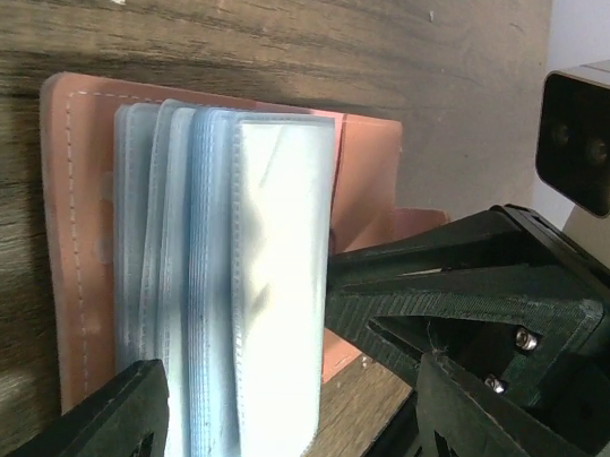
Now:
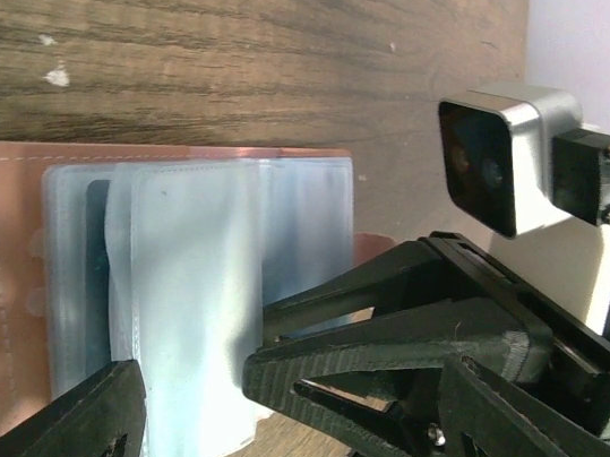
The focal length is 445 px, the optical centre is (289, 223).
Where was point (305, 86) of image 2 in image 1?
[350, 43]
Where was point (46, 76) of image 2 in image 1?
out of view
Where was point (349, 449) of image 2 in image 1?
[376, 433]
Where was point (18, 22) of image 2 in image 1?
out of view
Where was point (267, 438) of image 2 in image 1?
hidden
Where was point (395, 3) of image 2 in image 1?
out of view
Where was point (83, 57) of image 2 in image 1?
out of view
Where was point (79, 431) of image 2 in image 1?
on the gripper
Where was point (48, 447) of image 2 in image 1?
on the gripper
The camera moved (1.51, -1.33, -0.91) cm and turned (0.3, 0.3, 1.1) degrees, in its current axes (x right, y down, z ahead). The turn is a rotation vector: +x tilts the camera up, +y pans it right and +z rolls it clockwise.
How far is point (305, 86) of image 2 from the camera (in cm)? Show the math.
Same point in image 1: (350, 43)
Lens distortion: small
Corrected for the turn = (350, 43) rotated by (-0.3, -0.3, -1.1) degrees = (344, 45)
Shift in y = 45 − 86 = -41 px
Pixels from centre = 45 − 223 = -178 px
Depth = (focal length × move down − pixels from centre × move ahead) / shift = (445 × (-1.33) − (-178) × (-0.91)) / (-41) = (-591.85 − 161.98) / (-41) = -753.83 / (-41) = 18.4 cm
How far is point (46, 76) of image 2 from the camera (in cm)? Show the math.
Same point in image 1: out of view, so can't triangulate
Depth by eye ≈ 9.9 cm
